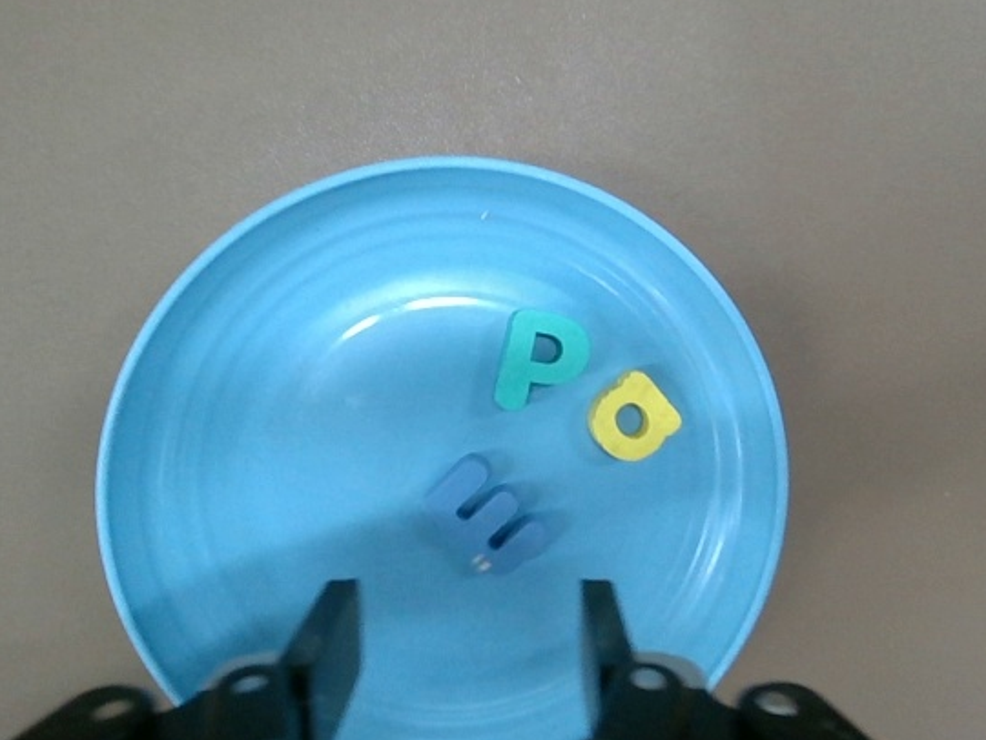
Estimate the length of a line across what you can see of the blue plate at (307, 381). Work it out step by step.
True size ~ 19.5 cm
Edges: (99, 468), (786, 468)
Size in pixels = 786 - 99 = 687 px
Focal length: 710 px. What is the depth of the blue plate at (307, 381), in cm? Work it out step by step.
Depth = focal length * true size / size in pixels = 710 * 19.5 / 687 = 20.2 cm
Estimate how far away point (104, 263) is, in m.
0.21
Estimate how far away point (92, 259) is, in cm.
20.9
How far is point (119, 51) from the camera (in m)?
0.20
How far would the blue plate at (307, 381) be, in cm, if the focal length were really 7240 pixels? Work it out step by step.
Depth = focal length * true size / size in pixels = 7240 * 19.5 / 687 = 205.5 cm
